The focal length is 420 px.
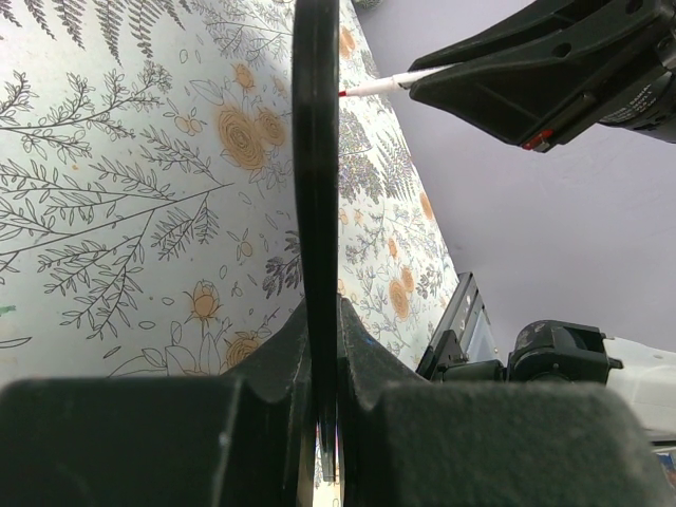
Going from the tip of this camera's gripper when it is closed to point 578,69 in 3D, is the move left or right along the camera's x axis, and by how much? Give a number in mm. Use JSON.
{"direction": "right", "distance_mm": 137}

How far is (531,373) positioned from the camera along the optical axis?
0.342 metres

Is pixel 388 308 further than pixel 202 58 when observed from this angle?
Yes

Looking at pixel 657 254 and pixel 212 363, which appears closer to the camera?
pixel 212 363

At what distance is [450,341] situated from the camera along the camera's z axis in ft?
1.562

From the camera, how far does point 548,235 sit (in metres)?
0.602

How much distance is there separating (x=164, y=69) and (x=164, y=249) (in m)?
0.107

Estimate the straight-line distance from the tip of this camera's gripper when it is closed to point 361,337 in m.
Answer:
0.046

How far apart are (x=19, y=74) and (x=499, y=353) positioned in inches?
27.67

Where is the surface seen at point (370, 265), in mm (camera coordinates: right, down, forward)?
(37, 7, 374)

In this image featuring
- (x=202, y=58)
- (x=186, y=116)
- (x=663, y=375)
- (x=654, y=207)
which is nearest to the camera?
(x=186, y=116)

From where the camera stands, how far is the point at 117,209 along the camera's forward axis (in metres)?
0.179

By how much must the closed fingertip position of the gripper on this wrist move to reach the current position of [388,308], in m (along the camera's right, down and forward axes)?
(0.055, 0.029, 0.229)

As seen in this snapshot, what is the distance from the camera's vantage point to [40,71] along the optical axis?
0.167m

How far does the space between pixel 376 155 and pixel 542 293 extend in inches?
14.14

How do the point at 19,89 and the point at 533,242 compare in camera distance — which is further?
the point at 533,242

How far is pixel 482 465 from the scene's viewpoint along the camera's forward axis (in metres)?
0.029

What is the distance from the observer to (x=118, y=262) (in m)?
0.172

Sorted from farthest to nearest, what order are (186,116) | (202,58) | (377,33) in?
(377,33)
(202,58)
(186,116)

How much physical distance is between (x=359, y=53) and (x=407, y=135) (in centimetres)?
15.3

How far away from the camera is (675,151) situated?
1.676ft

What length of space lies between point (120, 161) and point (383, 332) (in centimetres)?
24.8

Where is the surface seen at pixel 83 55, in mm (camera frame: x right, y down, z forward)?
(-112, -92, 187)

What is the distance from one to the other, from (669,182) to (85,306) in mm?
652

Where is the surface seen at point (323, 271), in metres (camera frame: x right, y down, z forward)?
(-0.001, 0.002, 0.071)

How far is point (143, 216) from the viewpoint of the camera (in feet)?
0.620

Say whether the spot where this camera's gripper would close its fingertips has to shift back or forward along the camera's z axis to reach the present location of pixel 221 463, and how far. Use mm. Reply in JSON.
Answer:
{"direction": "back", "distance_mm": 114}
